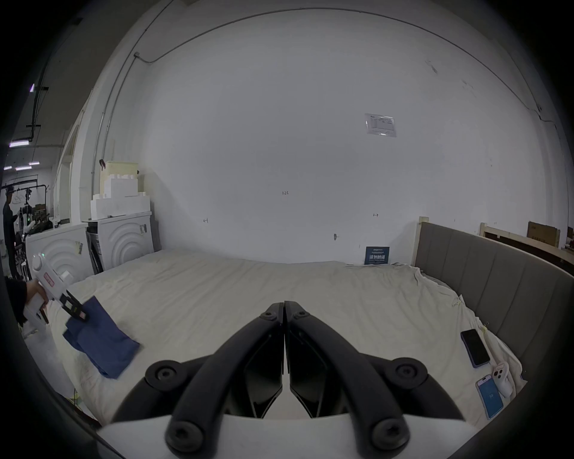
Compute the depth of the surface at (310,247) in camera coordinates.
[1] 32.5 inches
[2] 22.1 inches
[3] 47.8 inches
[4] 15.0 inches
[1] 32.5 inches

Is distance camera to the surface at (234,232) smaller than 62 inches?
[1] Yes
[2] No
[1] Yes

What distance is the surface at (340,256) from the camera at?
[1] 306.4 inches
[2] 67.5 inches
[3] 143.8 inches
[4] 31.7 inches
[4] 31.7 inches

